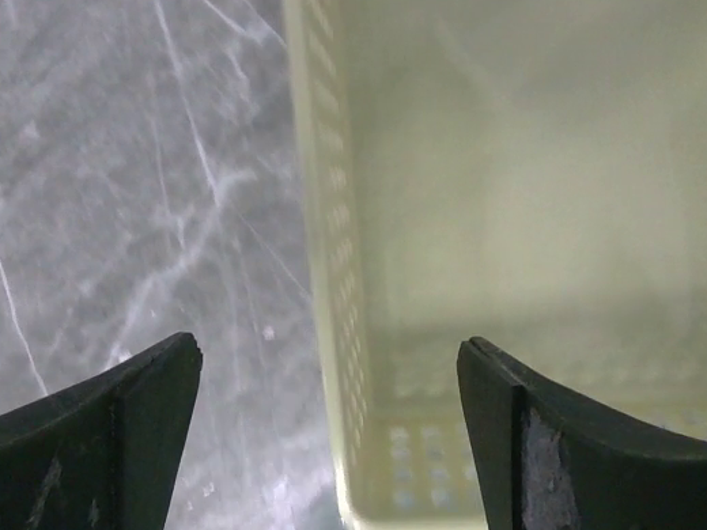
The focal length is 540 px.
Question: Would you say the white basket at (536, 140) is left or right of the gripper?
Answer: My answer: right.

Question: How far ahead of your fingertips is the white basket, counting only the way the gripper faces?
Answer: It's 12.0 cm.

